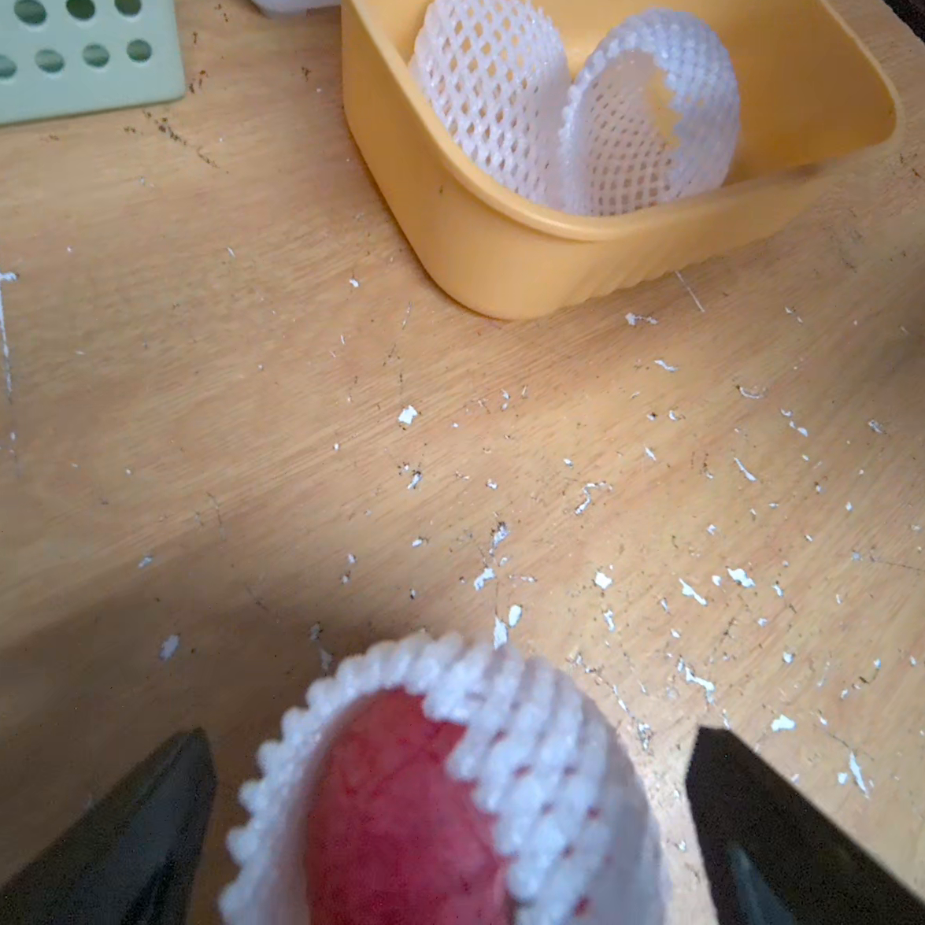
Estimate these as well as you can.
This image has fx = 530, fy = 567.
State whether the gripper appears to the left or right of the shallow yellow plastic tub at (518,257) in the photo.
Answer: left
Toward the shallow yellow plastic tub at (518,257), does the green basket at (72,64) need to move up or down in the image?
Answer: down
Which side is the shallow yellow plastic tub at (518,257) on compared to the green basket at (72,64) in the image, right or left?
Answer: right
